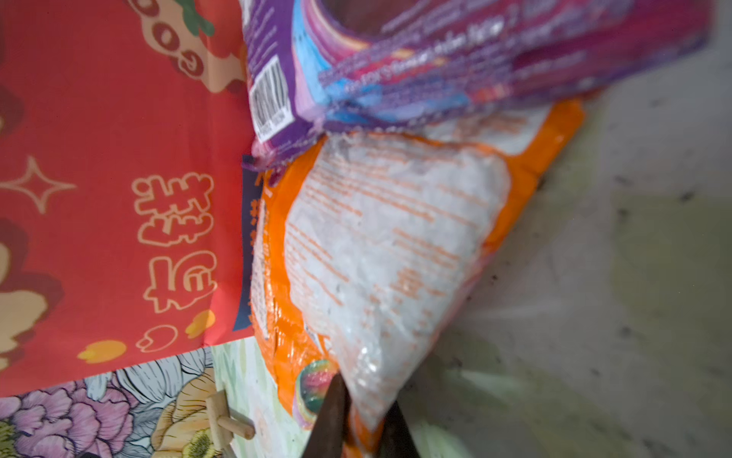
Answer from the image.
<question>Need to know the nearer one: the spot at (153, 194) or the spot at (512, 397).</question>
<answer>the spot at (512, 397)</answer>
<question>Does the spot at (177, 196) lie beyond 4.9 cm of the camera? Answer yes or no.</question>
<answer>yes</answer>
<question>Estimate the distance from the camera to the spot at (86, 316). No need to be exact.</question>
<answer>about 10 cm</answer>
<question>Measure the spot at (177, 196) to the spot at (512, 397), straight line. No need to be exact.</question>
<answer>about 13 cm</answer>
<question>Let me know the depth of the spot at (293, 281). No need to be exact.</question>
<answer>about 9 cm</answer>
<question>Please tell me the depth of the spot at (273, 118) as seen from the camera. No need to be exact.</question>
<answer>about 8 cm</answer>
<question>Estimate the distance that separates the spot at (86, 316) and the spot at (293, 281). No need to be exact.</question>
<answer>about 8 cm</answer>
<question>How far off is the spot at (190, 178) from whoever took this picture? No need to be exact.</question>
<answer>about 10 cm</answer>
